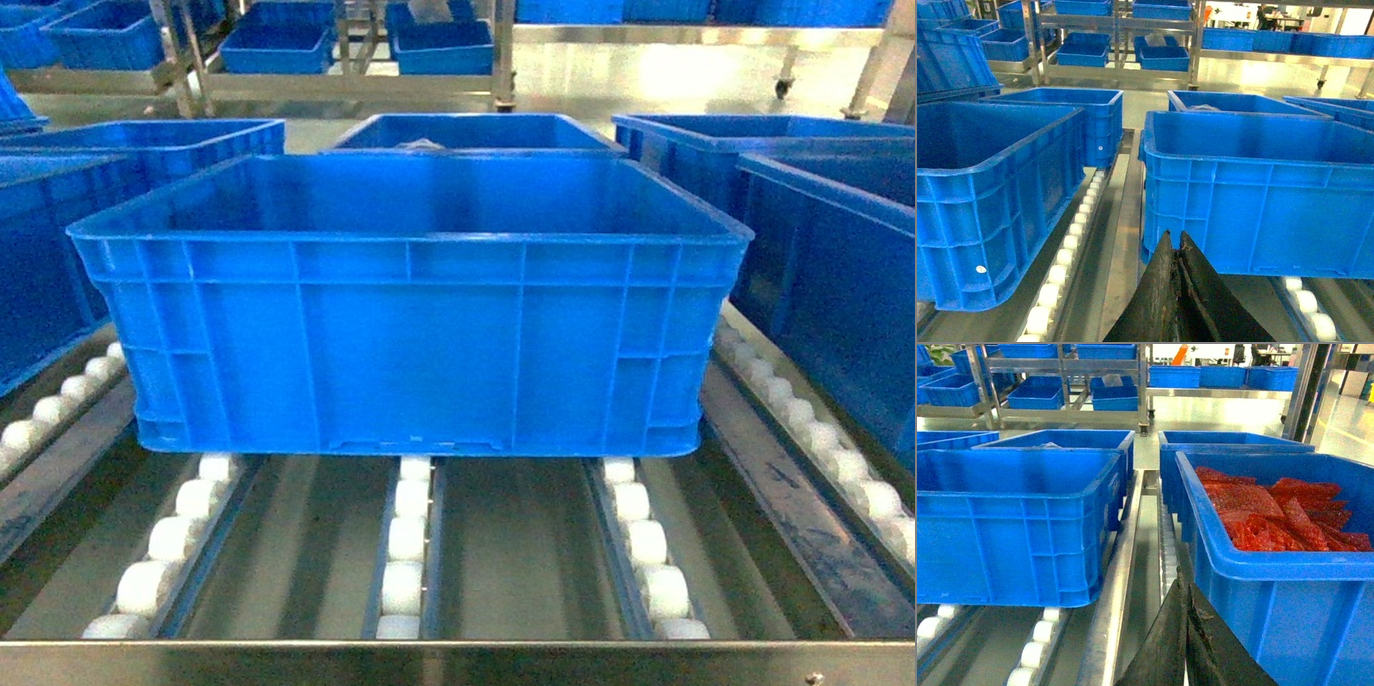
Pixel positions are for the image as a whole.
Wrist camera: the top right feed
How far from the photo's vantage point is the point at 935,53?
0.764 meters

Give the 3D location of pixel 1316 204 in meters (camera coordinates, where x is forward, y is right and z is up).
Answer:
(0.335, 0.192, -0.032)

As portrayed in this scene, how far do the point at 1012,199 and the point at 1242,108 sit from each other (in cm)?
88.3

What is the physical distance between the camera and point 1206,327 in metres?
0.067

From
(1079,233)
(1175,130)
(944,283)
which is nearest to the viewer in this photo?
(944,283)

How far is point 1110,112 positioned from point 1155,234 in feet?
1.435

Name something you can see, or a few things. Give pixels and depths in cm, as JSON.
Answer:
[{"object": "blue crate", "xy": [989, 193], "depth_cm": 27.4}]

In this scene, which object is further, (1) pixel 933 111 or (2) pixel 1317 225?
(1) pixel 933 111

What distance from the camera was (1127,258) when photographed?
37.2 cm

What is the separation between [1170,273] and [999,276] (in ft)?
1.008

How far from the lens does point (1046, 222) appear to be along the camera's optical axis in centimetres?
45.8

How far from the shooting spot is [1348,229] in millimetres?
350

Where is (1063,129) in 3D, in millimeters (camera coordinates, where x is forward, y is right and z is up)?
(500, -154, 83)

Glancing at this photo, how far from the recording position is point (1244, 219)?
34.2 centimetres

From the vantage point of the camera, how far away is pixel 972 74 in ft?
2.886

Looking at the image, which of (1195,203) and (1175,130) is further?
(1175,130)

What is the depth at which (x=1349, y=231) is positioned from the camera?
13.80 inches

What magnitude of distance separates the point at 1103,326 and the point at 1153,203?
14.1 centimetres
